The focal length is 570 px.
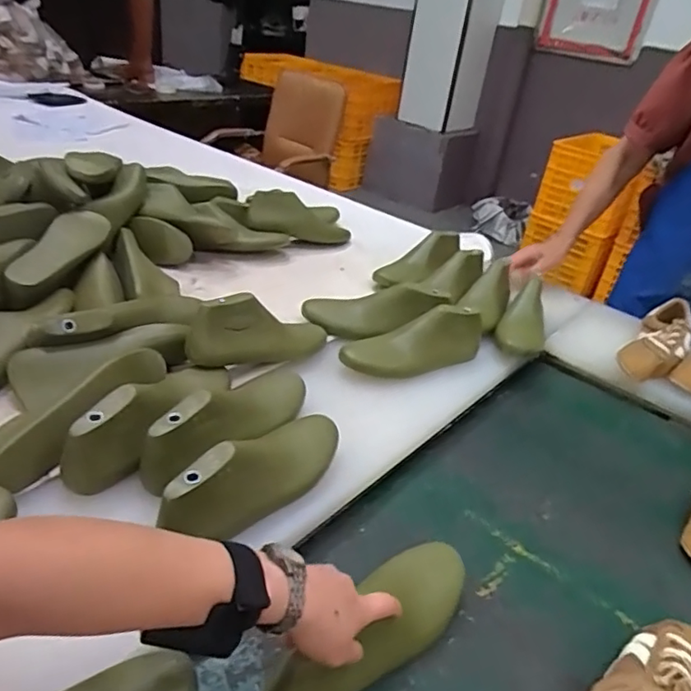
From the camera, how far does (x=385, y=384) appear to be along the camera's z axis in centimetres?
85.7

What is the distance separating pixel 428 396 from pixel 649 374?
400 mm

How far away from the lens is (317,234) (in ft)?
4.13

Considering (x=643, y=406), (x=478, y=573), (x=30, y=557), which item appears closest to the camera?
(x=30, y=557)

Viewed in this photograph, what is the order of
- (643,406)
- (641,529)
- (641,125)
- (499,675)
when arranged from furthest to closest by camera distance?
(641,125) → (643,406) → (641,529) → (499,675)

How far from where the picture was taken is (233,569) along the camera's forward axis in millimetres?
375

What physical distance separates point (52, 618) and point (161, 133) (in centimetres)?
181.7

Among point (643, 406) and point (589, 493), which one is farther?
point (643, 406)

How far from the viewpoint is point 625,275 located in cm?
128.5

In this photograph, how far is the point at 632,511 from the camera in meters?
0.76

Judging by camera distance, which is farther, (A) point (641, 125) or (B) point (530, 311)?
(A) point (641, 125)

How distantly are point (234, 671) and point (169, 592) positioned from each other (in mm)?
231

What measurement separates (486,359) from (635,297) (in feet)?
1.69

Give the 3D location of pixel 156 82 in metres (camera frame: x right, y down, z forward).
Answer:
(-0.795, -1.104, 2.401)

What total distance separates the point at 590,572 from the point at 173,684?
0.48 meters

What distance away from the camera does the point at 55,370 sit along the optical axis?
680 millimetres

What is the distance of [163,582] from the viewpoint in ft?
1.09

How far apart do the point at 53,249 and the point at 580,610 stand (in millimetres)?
827

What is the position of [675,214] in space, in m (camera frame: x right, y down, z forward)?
(0.666, -0.265, 1.180)

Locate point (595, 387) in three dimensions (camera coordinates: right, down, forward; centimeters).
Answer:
(43.7, 7.5, 101.6)

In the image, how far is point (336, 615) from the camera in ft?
1.39

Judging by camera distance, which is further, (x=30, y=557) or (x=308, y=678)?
(x=308, y=678)

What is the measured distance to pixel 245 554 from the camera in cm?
39.4
